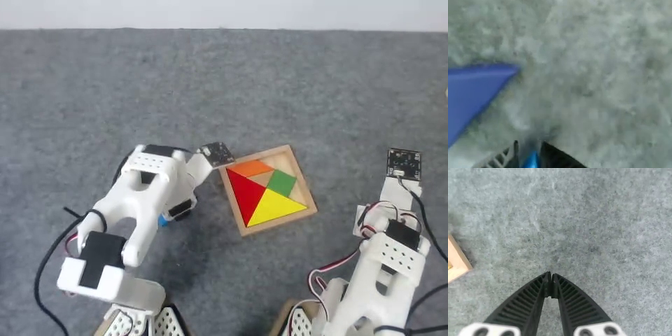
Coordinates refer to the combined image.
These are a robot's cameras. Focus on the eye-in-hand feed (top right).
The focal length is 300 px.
Depth of pixel <511, 164> from the viewer (inches)?
=> 4.0
Which one is more distant from the lens: pixel <476, 3> or pixel <664, 123>?
=> pixel <664, 123>
Distance between pixel <664, 123> and pixel <521, 24> please
I need it in inches.
=> 2.7
Tell me the distance from the camera to pixel <563, 125>. I need it in inches.
=> 4.6
depth from camera for pixel <521, 24>
I need it in inches.
=> 3.8
